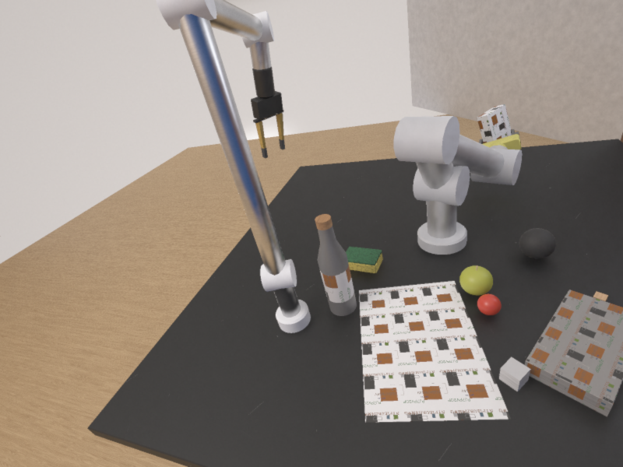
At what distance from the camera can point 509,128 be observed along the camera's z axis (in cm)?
103.9

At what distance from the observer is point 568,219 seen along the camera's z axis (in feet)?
2.648

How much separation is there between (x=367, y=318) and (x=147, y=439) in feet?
1.499

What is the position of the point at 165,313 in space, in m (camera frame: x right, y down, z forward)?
(-0.997, 0.545, 2.229)

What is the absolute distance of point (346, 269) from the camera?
0.654 m

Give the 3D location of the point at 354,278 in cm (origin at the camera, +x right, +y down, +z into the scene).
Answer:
(10.6, 10.9, 79.8)

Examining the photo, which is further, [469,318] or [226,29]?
[469,318]

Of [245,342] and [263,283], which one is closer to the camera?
[263,283]

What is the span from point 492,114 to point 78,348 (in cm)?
260.9

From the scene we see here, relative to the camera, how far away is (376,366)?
0.589 meters

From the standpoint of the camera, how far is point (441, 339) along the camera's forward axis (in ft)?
1.986

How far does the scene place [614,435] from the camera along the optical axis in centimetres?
43.1

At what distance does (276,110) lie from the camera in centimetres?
78.3

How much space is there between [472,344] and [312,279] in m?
0.383

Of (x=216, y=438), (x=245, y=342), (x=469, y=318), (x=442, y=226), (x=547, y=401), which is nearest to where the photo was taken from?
(x=547, y=401)

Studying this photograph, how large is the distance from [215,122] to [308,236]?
557mm

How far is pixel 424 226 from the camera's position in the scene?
0.852 meters
